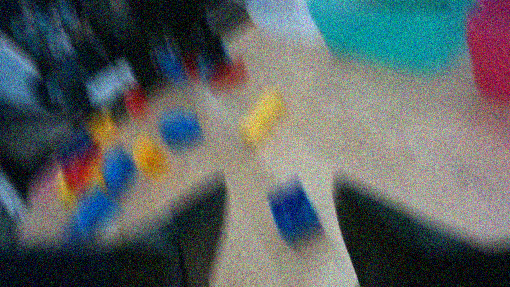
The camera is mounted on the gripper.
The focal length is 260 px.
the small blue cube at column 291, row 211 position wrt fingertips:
17 millimetres right / 71 millimetres down / 86 millimetres forward
